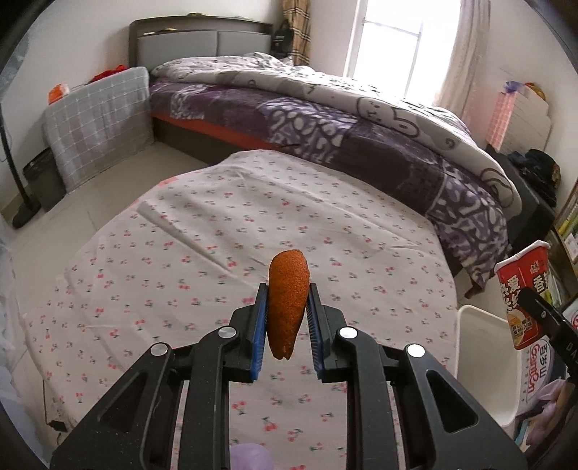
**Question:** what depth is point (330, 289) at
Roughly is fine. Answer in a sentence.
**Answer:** Looking through the camera, point (330, 289) is about 0.29 m away.

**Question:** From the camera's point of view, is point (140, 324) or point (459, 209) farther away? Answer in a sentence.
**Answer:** Between point (459, 209) and point (140, 324), the greater distance from the camera belongs to point (459, 209).

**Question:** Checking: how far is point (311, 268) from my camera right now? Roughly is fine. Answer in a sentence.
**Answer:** Relative to the camera, point (311, 268) sits at a depth of 0.31 m.

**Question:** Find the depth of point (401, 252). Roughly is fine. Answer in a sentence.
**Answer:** In this image, the depth of point (401, 252) is roughly 0.35 m.

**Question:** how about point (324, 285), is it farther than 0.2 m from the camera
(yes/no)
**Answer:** yes

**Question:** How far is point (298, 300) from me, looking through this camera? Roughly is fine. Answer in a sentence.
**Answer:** The photo places point (298, 300) at a depth of 0.10 m.

